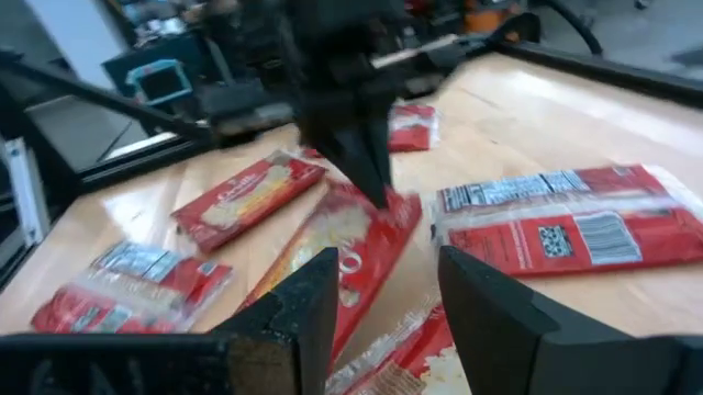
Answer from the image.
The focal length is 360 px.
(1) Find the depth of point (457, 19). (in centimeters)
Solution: I'd estimate 258.0 centimeters.
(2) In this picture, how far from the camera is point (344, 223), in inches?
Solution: Looks like 9.2 inches.
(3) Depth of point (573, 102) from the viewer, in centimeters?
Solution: I'd say 39.4 centimeters.
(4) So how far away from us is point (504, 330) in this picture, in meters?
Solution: The camera is 0.068 meters from point (504, 330).
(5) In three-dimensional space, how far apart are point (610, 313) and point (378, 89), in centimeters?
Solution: About 18.7 centimeters.
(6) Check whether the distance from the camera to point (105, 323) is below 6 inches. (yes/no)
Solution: no
